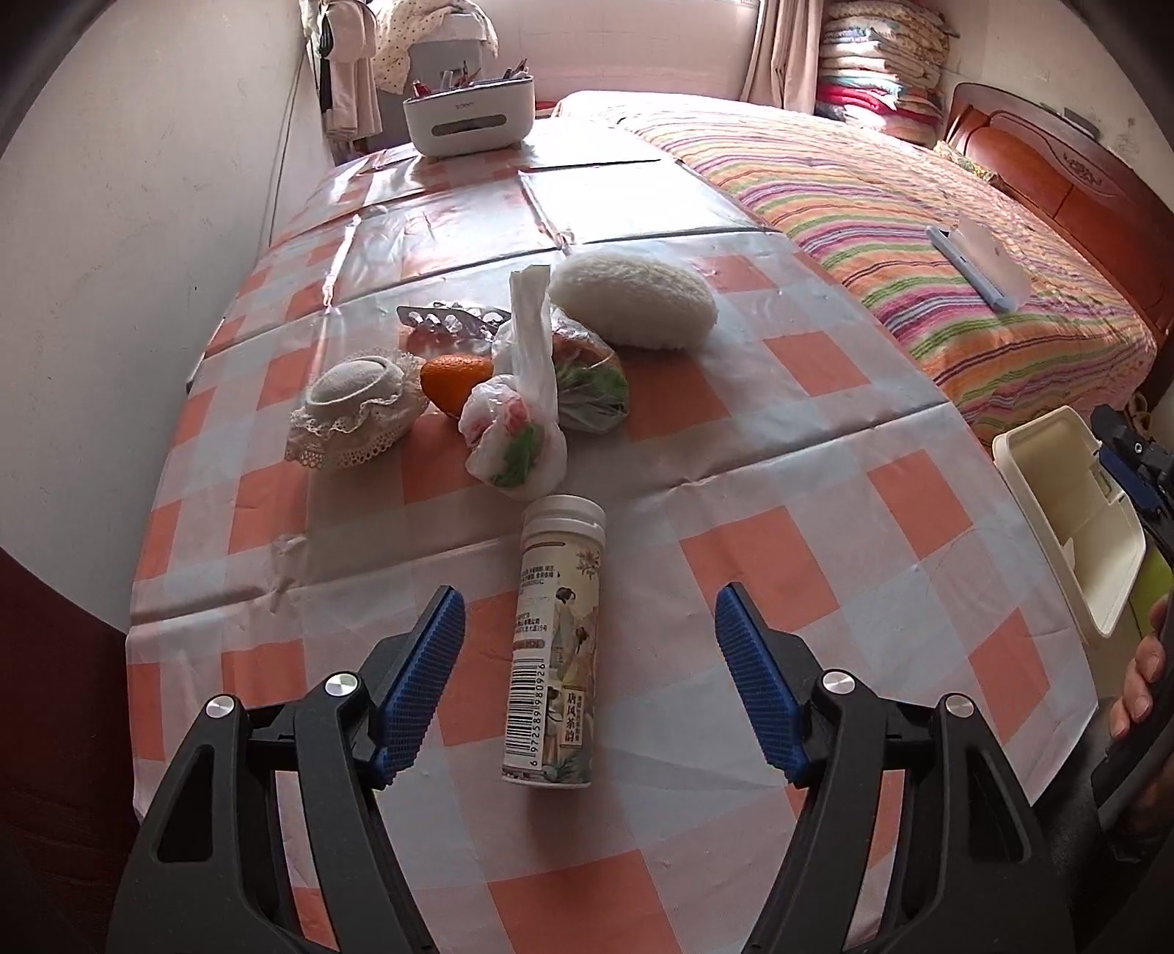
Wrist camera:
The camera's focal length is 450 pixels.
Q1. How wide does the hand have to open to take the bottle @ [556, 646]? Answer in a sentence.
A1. The bottle @ [556, 646] measures 28 millimetres across.

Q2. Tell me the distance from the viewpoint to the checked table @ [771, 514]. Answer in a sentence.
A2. The checked table @ [771, 514] lies at roughly 195 millimetres from the camera.

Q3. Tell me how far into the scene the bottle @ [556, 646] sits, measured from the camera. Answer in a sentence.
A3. In this image, the depth of the bottle @ [556, 646] is roughly 137 millimetres.

